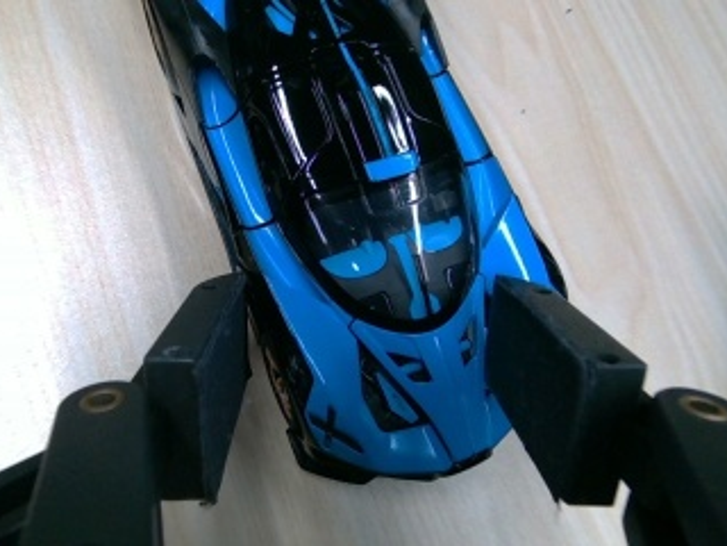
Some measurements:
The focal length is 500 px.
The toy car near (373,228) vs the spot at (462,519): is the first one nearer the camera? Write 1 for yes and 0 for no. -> 1
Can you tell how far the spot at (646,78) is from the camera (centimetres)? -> Roughly 19.3 centimetres.
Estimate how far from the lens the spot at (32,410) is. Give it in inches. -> I'd estimate 3.7 inches.
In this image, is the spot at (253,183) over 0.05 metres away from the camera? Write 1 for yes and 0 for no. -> 1
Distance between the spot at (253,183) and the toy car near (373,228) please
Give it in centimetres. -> My estimate is 2.3 centimetres.
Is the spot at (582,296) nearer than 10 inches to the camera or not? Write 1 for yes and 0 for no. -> 1
